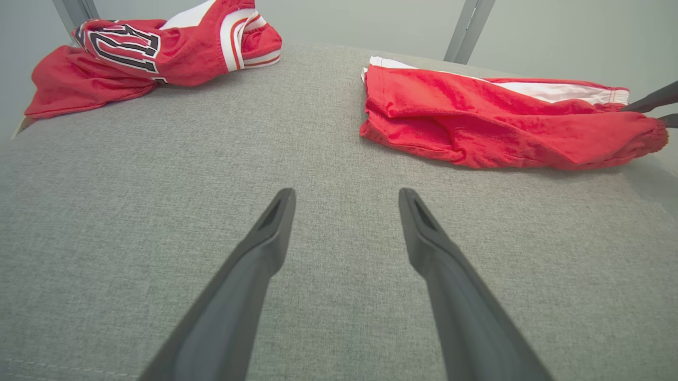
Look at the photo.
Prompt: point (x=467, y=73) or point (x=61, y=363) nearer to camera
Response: point (x=61, y=363)

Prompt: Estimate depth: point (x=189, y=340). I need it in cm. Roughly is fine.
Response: 5 cm

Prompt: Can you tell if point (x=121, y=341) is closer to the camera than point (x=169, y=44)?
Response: yes

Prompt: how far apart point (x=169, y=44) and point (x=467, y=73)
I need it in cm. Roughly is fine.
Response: 40 cm

